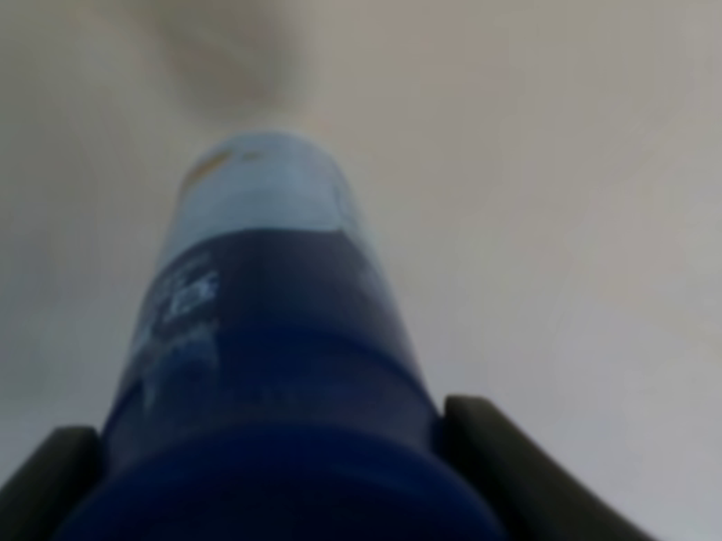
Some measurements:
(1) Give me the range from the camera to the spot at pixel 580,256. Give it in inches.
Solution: 13.0
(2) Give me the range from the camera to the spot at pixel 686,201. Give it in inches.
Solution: 12.8
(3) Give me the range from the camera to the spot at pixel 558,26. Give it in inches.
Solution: 12.2
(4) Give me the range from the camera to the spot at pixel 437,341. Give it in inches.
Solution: 13.3
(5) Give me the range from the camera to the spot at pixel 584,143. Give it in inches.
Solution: 12.6
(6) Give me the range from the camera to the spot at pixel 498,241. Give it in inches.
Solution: 12.9
